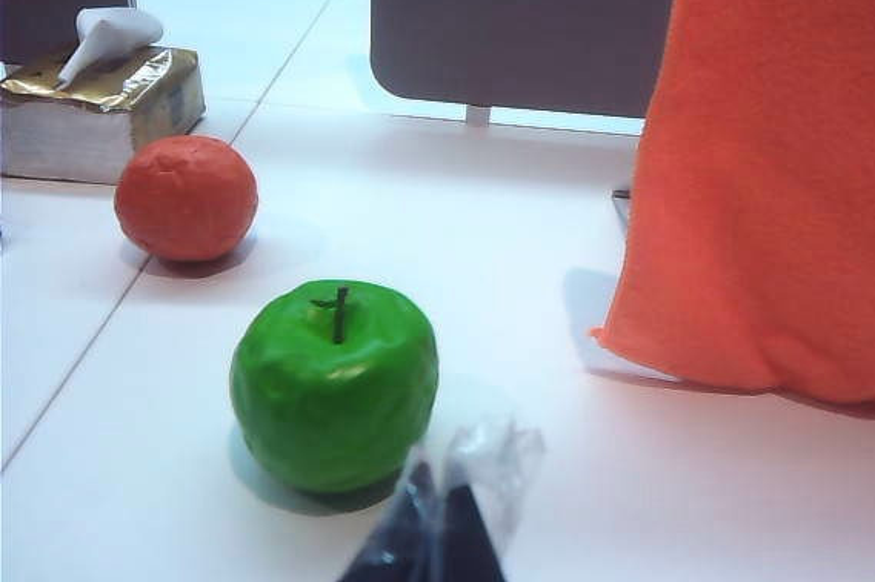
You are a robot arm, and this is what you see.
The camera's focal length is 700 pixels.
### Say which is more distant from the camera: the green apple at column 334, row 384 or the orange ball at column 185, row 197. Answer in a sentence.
Checking the green apple at column 334, row 384 against the orange ball at column 185, row 197, the farther from the camera turns out to be the orange ball.

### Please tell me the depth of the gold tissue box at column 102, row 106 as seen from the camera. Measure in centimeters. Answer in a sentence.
The gold tissue box at column 102, row 106 has a depth from the camera of 45.7 centimeters.

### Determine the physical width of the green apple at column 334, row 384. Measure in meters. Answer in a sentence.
A grasp on the green apple at column 334, row 384 requires a jaw opening of about 0.076 meters.

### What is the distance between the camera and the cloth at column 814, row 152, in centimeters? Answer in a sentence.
Along the camera's viewing axis, the cloth at column 814, row 152 is 31.0 centimeters out.

